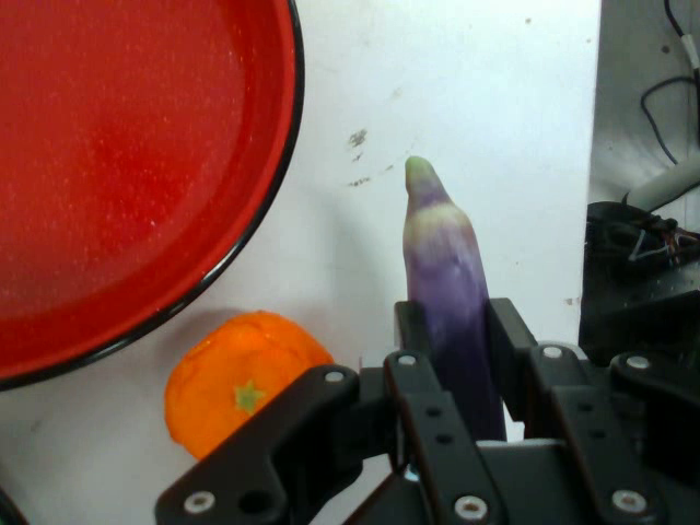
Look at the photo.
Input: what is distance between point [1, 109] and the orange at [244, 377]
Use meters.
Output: Close to 0.144 meters.
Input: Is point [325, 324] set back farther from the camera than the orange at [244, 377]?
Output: yep
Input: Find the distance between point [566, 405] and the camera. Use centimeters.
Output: That's 12.2 centimeters.
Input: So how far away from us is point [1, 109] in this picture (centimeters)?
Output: Depth: 25.5 centimeters.
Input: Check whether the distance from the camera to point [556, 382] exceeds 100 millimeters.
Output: yep
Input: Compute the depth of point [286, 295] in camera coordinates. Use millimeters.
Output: Around 276 millimeters.
